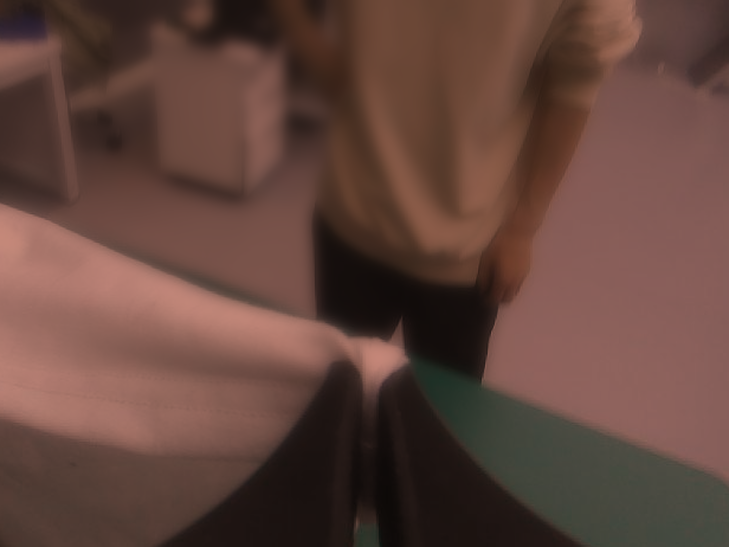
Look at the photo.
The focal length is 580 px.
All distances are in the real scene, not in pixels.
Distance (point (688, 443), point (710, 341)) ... 0.59 m
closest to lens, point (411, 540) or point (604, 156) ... point (411, 540)
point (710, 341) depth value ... 2.27 m
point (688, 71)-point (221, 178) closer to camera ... point (221, 178)
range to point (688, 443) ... 1.86 m
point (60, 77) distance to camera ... 2.22 m
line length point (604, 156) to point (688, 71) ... 1.44 m
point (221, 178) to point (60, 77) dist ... 0.73 m
